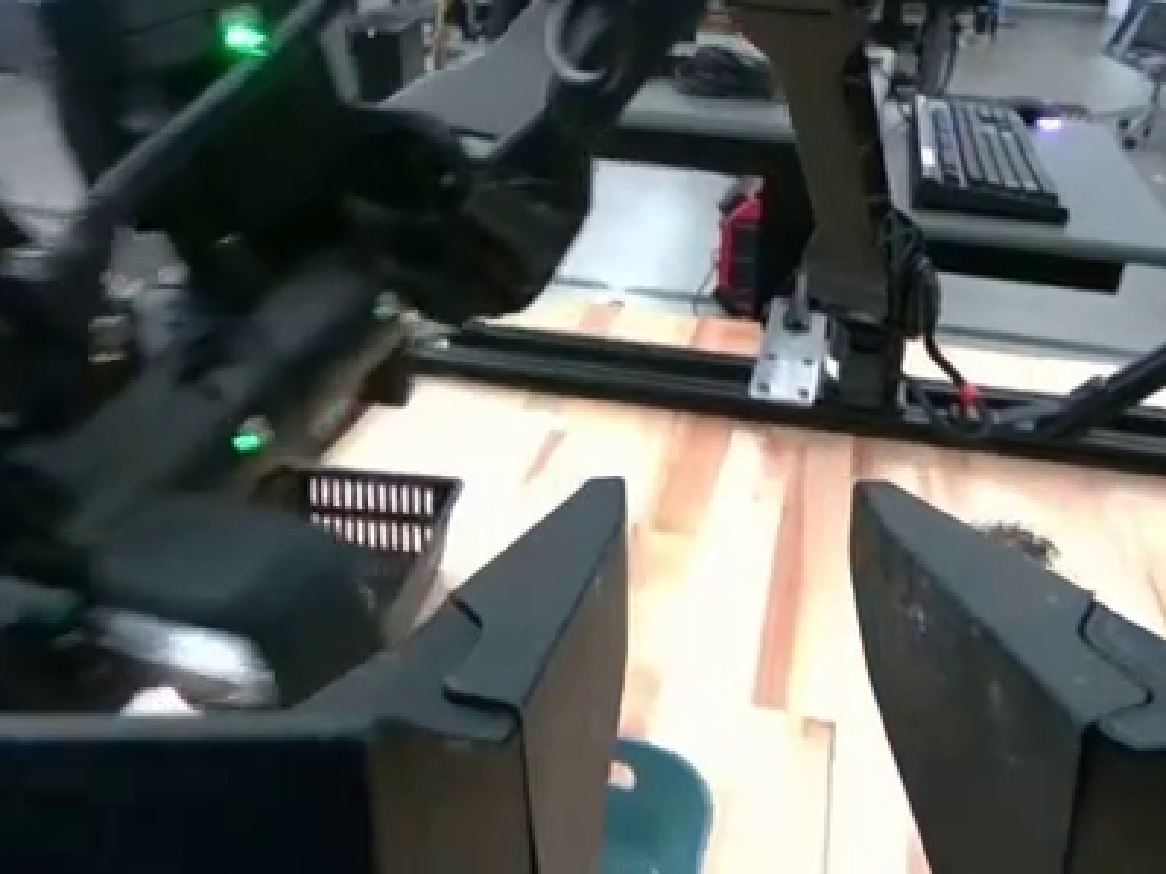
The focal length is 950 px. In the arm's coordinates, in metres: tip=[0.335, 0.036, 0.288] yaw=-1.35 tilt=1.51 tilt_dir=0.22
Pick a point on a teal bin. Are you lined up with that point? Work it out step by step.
Teal bin: pixel (650, 802)
Where the gripper would land if it went straight down: below the image
Gap right in the image ≈ -0.001 m
Gap up in the image ≈ 0.181 m
Image right, in the arm's axes = (cos(yaw), sin(yaw)) = (cos(-1.35), sin(-1.35)) = (0.219, -0.976)
Image up, in the arm's axes = (-sin(yaw), cos(yaw)) = (0.976, 0.219)
Move = gap right · image right + gap up · image up = -0.001 · (0.219, -0.976) + 0.181 · (0.976, 0.219) = (0.176, 0.041) m
New position = tip + move = (0.335, 0.036) + (0.176, 0.041) = (0.511, 0.077) m
Length of the move = √(0.176² + 0.041²) = 0.181 m
Lined up (within 0.02 m)? 0.181 ≥ 0.02, so no
